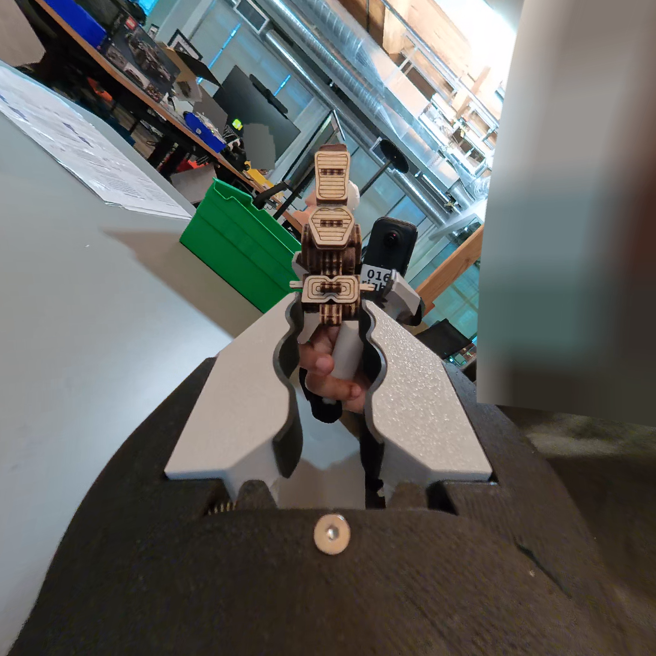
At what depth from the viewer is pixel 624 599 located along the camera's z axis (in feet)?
0.49

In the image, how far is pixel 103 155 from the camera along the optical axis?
47.7cm

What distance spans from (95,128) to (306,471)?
0.69m

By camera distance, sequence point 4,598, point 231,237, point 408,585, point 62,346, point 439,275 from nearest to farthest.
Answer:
1. point 408,585
2. point 4,598
3. point 62,346
4. point 231,237
5. point 439,275

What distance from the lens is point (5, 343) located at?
0.16m

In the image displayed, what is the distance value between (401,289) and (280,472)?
0.422 feet

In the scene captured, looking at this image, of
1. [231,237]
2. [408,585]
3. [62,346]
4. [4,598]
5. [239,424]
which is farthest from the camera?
[231,237]

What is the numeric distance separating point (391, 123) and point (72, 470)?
5.82 metres

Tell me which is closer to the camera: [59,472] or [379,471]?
[379,471]

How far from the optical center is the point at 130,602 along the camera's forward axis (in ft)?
0.14

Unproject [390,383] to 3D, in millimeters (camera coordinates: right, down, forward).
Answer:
(18, 16, 85)

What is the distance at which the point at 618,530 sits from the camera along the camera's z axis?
16.9 cm

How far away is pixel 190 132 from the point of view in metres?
2.28

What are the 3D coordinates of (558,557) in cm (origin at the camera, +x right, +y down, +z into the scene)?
(3.9, 3.9, 5.0)

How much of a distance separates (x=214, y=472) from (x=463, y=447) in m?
0.06

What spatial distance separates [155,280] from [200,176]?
10.436 feet

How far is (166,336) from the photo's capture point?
0.26 metres

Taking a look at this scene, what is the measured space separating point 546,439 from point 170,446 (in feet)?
0.91

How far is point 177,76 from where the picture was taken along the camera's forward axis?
2036mm

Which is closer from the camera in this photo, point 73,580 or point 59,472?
point 73,580

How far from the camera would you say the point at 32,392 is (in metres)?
0.15

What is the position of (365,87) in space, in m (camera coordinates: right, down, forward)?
(0.589, -3.723, 4.674)
